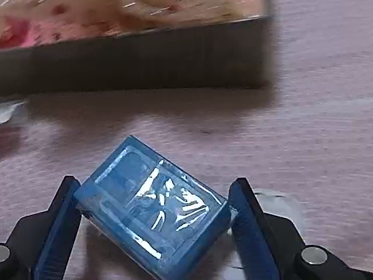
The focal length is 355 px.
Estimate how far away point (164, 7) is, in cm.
13.1
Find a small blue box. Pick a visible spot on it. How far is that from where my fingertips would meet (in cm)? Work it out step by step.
Where the fingertips would meet: pixel (157, 196), depth ≈ 12.9 cm
Small blue box: pixel (152, 218), depth ≈ 9.9 cm
Forward = object depth − fingertip depth = 9.9 − 12.9 = -3.0 cm
Right of the fingertips ≈ -0.2 cm
Down from the fingertips ≈ -0.2 cm
Distance = √(forward² + right² + down²) = √((-3.0)² + (-0.2)² + (-0.2)²) = 3.0 cm
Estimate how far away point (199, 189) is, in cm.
10.2
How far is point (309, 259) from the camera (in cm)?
7.1
